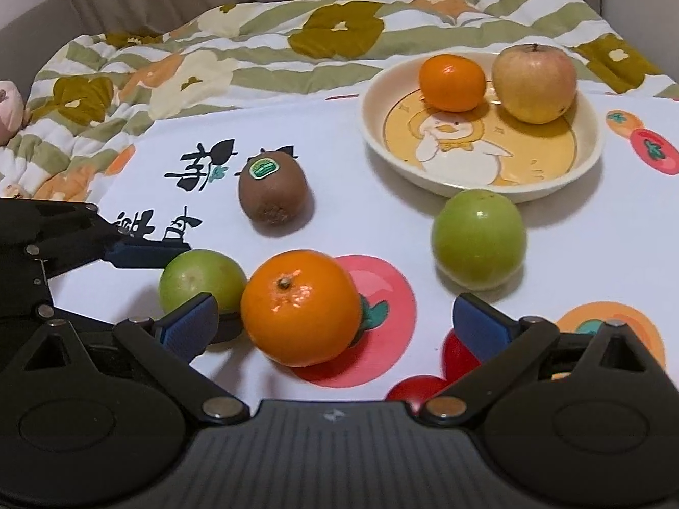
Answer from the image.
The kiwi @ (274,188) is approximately 4.7 cm in width.
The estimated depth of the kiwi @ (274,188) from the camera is 24.6 cm.
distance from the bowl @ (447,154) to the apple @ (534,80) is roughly 9.1 cm
